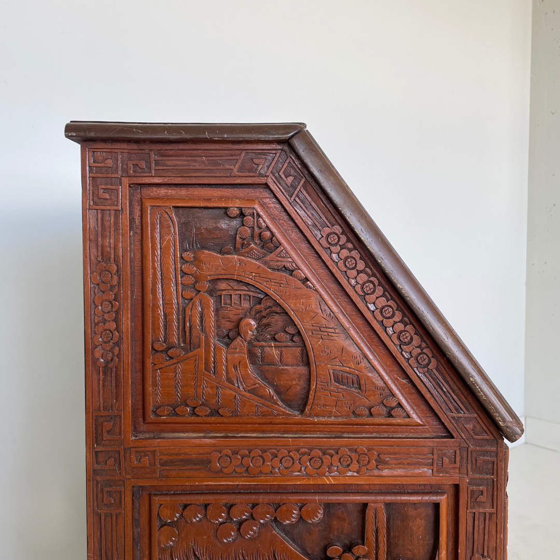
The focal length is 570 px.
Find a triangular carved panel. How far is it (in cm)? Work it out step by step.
Location: (261, 322)
Opposite edges: (142, 241), (442, 434)
Apparent span = √((442 − 142)² + (434 − 241)²) = 357 px
Actual span ≈ 37.5 cm
Depth = focal length × actual span ÷ apparent span = 570 × 37.5 ÷ 357 = 59.9 cm
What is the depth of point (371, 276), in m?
0.60
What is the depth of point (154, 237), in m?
0.60
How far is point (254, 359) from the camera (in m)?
0.61
